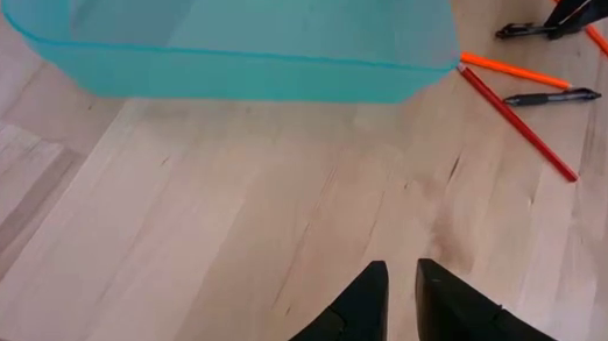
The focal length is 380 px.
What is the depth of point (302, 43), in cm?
30.1
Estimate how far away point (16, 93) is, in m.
0.224
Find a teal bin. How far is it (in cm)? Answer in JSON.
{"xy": [340, 62], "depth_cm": 23.1}
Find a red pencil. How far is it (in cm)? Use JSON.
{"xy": [467, 73], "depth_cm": 35.5}
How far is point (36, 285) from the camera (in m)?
0.212
